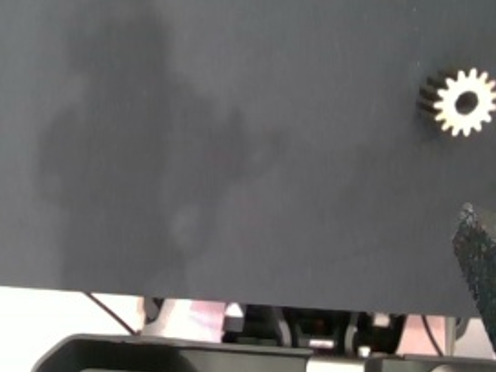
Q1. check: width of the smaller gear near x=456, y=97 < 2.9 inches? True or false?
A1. True.

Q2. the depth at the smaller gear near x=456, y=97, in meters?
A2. 0.379 meters.

